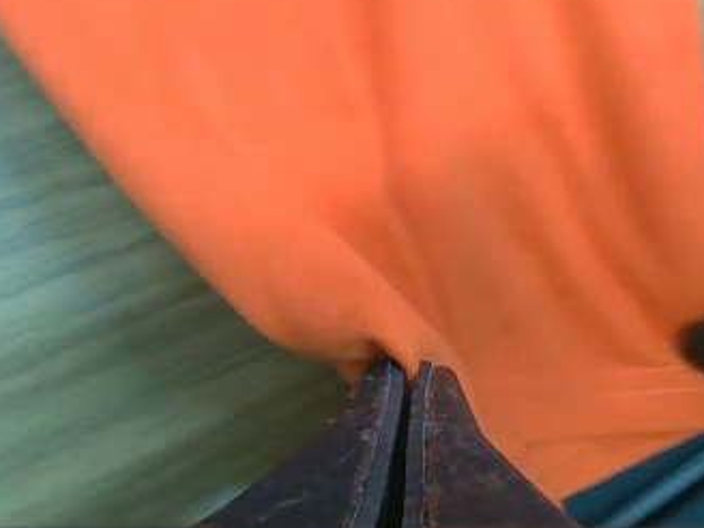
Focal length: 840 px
Input: How far from the camera would you say the spot at pixel (228, 265) is?
Output: I'd estimate 16.8 centimeters.
Input: What's the camera depth reading for the spot at pixel (129, 428)?
Output: It's about 18.0 centimeters away.
Input: Which is closer: the spot at pixel (458, 286), the spot at pixel (41, 33)?
Output: The spot at pixel (41, 33), I think.
Input: What distance separates the spot at pixel (475, 89) from the camera?
Output: Its depth is about 20.3 centimeters.
Input: I want to know how far the spot at pixel (531, 7) is from the camera.
Output: Around 20.9 centimeters.
Input: Depth estimate for the spot at pixel (413, 226), please.
Output: 19.9 centimeters from the camera.
Input: I want to know how far the spot at pixel (41, 33) is from the spot at pixel (531, 7).
Output: About 11.3 centimeters apart.
